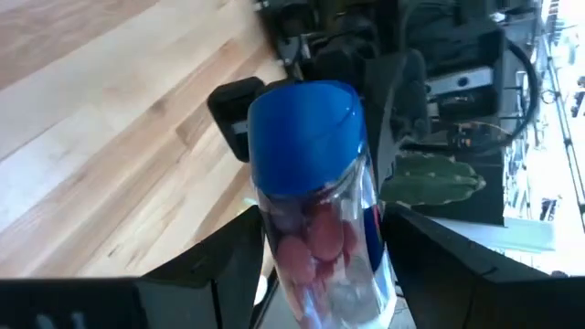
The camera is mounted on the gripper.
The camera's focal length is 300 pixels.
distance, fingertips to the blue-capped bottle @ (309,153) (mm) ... 33
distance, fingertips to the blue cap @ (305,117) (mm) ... 40
